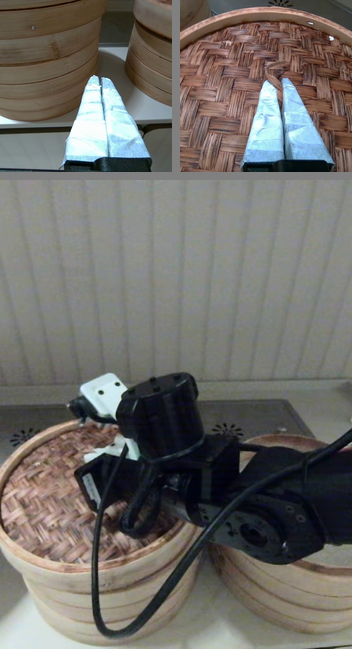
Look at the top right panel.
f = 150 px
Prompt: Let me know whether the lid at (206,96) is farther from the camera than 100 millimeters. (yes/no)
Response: Yes

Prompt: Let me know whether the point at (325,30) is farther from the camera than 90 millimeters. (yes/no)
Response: Yes

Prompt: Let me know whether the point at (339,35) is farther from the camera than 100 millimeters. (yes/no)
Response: Yes

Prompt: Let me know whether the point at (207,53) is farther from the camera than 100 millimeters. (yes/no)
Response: Yes

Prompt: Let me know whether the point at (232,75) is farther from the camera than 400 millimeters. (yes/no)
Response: No

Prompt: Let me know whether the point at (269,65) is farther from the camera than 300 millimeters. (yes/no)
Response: No

